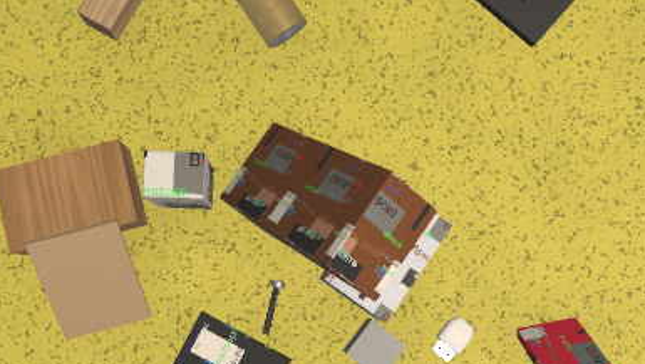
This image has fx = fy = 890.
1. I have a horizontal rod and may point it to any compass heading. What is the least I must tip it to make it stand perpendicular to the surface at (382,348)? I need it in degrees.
90
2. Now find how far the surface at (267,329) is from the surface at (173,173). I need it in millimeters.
142
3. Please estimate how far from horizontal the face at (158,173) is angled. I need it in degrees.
0
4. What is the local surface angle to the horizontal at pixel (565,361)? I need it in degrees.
60
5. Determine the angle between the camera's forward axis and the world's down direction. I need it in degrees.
7
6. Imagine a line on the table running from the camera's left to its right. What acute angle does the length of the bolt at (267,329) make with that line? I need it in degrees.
77
